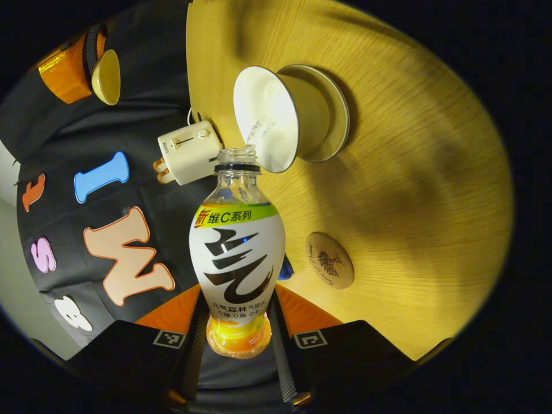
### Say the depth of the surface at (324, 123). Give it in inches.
4.7

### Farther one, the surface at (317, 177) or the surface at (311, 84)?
surface at (317, 177)

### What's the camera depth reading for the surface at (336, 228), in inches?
7.8

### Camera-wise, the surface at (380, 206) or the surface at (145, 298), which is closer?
surface at (380, 206)

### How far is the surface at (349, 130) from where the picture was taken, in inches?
5.0

